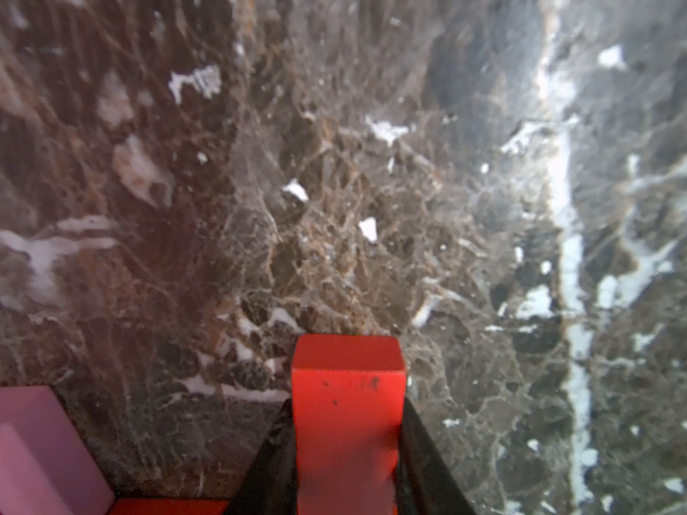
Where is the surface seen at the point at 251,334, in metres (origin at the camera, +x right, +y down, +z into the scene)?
(-0.029, 0.022, 0.091)

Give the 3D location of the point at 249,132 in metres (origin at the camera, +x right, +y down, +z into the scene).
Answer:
(-0.022, -0.028, 0.067)

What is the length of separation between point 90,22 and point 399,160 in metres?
0.07

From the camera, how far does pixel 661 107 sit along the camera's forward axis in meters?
0.06

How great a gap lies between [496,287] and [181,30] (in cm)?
9.5

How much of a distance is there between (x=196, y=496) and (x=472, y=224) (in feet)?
0.49

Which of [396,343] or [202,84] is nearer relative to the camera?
[202,84]

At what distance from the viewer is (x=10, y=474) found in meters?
0.10

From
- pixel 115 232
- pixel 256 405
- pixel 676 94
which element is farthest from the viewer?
pixel 256 405

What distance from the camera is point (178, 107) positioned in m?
0.07

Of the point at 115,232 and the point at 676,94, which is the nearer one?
the point at 676,94

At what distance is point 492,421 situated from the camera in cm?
9.8

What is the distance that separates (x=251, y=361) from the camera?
9.5 cm

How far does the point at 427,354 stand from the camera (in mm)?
89

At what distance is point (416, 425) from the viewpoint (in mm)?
79

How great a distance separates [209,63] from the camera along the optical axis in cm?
6.2

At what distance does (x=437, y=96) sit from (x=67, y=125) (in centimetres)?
8.7

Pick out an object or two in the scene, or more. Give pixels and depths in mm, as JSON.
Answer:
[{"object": "red block", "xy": [346, 370], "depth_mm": 77}, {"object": "pink block", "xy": [23, 445], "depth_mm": 97}]
